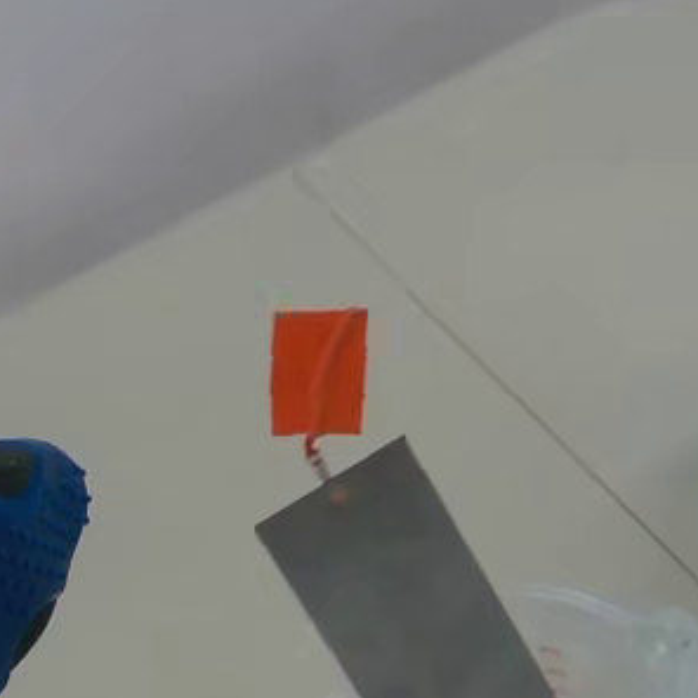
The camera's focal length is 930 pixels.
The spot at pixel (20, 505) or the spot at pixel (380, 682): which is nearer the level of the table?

spot at pixel (380, 682)

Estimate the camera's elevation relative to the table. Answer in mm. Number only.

293

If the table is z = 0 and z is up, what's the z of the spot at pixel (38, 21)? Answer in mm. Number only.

93

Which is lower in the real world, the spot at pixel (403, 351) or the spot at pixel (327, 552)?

spot at pixel (403, 351)

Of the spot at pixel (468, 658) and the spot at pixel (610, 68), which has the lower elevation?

spot at pixel (610, 68)

